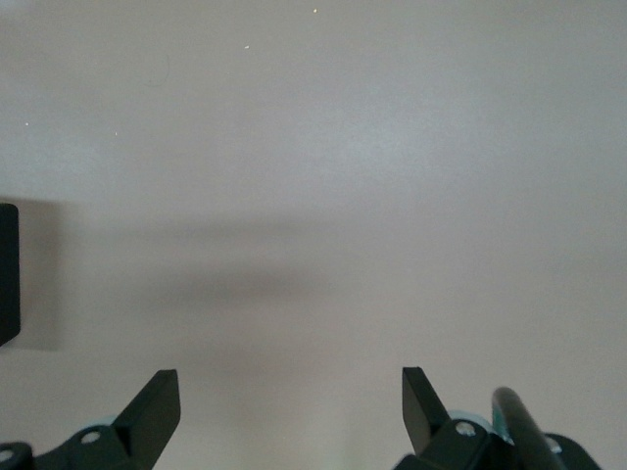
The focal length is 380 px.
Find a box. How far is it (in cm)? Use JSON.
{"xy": [8, 274], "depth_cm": 59.4}
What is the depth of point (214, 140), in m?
0.585
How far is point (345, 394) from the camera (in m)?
0.649
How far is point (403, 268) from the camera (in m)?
0.614
